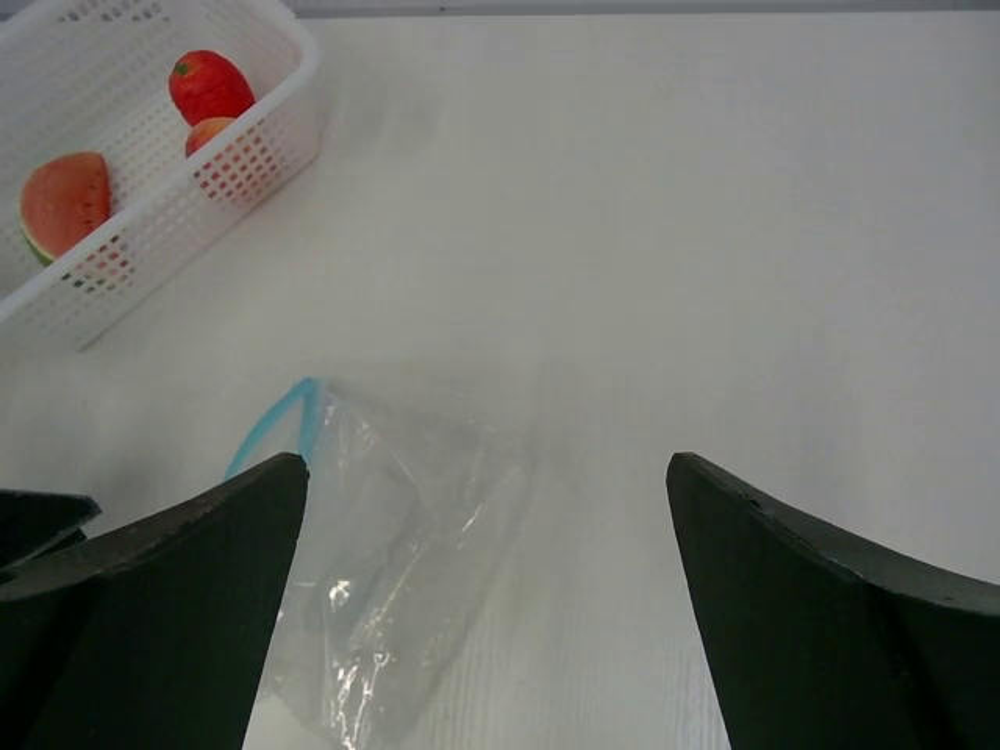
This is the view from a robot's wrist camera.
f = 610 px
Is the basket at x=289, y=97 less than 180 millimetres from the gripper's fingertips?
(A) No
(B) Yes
A

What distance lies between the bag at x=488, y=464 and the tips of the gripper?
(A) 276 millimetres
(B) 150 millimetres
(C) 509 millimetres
A

